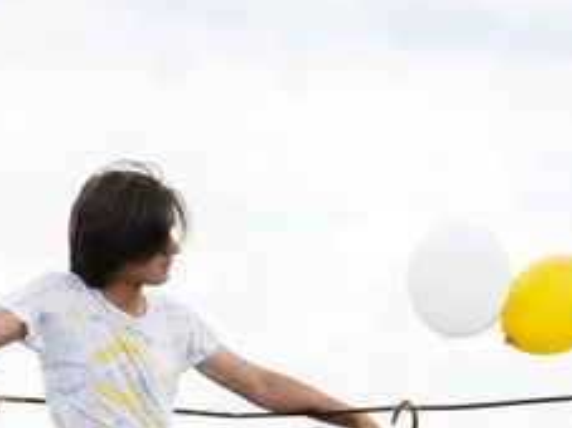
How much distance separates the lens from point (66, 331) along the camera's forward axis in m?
6.15

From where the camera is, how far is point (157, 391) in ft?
20.4

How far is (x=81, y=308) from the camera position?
6194 mm

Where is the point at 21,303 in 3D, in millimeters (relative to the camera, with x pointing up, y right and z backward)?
(-270, -797, -6131)

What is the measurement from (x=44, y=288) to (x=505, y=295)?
1586mm

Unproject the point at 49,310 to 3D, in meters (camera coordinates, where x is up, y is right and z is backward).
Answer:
(-0.29, -0.72, -6.16)

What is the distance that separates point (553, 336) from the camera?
678 centimetres

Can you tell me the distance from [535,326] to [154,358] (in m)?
1.35

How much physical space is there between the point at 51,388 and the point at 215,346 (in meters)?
0.62

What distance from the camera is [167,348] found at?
634 cm

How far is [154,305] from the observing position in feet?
21.0

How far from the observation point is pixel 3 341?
6.07 meters

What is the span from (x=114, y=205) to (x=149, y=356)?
483 millimetres

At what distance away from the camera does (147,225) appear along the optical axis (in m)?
6.12

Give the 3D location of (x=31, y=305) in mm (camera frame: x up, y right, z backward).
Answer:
(-278, -767, -6140)

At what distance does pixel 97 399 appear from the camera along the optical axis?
6.09m

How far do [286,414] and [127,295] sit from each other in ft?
2.53
